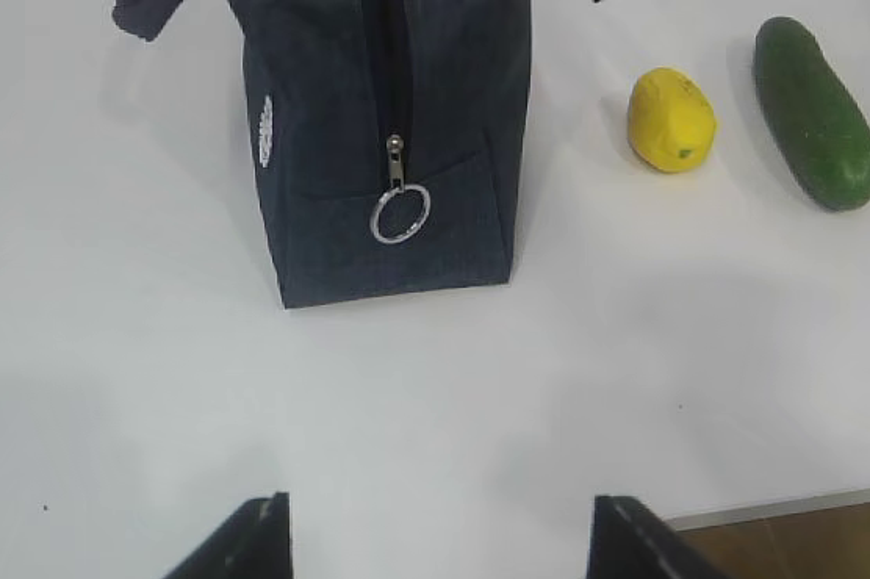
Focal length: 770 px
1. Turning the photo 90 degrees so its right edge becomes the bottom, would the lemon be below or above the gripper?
below
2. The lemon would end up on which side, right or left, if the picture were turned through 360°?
right
